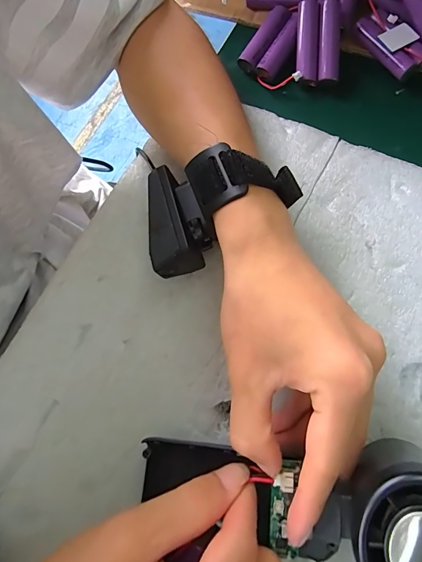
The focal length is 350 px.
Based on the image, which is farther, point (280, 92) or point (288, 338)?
point (280, 92)

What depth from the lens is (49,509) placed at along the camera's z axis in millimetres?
239

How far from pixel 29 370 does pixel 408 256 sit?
10.02 inches

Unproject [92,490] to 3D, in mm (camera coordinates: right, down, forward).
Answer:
(-62, 113, 237)

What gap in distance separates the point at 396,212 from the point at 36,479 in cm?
27.7

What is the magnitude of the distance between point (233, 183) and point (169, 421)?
0.486 feet

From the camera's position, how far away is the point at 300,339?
159 millimetres

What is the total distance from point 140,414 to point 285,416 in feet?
0.29

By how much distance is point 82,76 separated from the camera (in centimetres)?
25.8

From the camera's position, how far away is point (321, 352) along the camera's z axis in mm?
155

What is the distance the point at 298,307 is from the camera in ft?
0.53

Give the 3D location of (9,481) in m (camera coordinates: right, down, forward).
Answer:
(-0.108, 0.107, 0.244)

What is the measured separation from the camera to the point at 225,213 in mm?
190

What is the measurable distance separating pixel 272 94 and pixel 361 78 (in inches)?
3.34

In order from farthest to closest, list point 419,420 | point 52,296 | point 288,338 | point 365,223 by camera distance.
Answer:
point 52,296, point 365,223, point 419,420, point 288,338

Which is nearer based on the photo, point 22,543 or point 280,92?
point 22,543

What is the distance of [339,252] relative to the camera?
234 millimetres

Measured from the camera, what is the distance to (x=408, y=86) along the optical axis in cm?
25.9

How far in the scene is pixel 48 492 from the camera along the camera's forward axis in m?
0.24

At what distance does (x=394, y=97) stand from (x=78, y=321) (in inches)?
11.92

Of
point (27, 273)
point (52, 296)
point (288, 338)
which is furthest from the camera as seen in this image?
point (27, 273)

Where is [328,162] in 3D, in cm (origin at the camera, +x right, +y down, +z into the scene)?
(9.0, -9.1, 24.7)

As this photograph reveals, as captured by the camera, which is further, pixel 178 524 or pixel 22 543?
pixel 22 543
